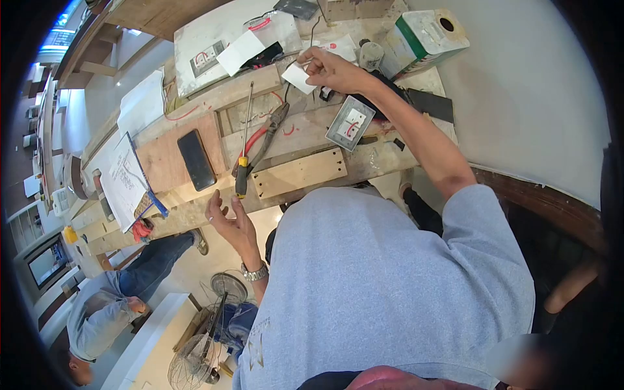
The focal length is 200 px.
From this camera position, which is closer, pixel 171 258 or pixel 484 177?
pixel 484 177

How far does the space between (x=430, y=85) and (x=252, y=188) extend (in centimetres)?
63.3

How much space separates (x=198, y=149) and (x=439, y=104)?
709 mm

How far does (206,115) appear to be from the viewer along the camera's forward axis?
0.45 meters

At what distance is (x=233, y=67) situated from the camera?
41.5cm

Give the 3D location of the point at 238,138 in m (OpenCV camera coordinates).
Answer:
(-0.197, -0.146, 0.486)

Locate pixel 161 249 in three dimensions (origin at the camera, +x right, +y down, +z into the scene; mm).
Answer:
(-1222, 450, 1226)

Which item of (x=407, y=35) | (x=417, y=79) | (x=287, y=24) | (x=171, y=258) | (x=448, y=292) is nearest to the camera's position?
(x=448, y=292)

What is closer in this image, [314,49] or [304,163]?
[314,49]

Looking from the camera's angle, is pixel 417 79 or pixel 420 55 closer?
pixel 420 55

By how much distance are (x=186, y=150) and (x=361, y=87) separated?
1.587 feet

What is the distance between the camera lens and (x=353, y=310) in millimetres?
187

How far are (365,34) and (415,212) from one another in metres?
1.30

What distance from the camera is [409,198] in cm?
146.0

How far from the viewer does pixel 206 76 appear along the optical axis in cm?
45.8

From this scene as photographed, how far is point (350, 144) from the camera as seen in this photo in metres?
0.48

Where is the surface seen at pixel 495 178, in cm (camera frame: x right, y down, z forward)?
(51.7, -4.3, 38.5)

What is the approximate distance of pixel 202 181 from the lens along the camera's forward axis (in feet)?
1.62

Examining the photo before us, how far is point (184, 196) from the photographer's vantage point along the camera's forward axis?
57.0cm

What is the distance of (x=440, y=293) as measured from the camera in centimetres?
16.0

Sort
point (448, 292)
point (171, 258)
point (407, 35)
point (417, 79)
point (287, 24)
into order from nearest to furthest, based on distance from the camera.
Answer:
point (448, 292) → point (407, 35) → point (287, 24) → point (417, 79) → point (171, 258)

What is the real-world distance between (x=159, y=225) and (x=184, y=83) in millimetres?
559

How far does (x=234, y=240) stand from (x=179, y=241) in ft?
4.57
